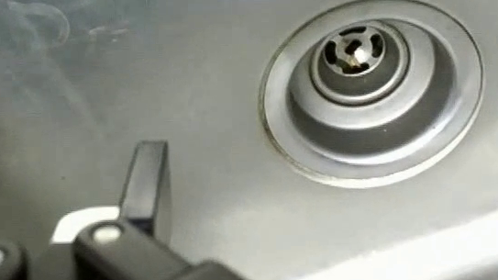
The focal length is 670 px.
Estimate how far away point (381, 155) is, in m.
0.356
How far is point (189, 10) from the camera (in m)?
0.303
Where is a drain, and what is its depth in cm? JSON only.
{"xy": [374, 73], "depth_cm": 33.0}
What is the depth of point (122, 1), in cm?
30.0
